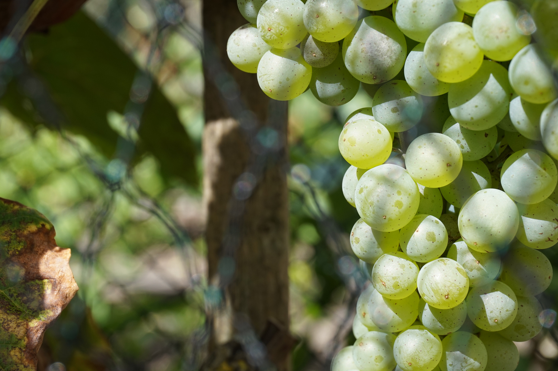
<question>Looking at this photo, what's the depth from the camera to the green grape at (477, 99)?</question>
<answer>Estimated at 14.3 cm.</answer>
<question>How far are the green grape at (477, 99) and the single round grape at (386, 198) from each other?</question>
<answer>About 3.0 cm.</answer>
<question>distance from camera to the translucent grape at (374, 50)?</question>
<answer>The translucent grape at (374, 50) sits about 14.9 cm away.</answer>
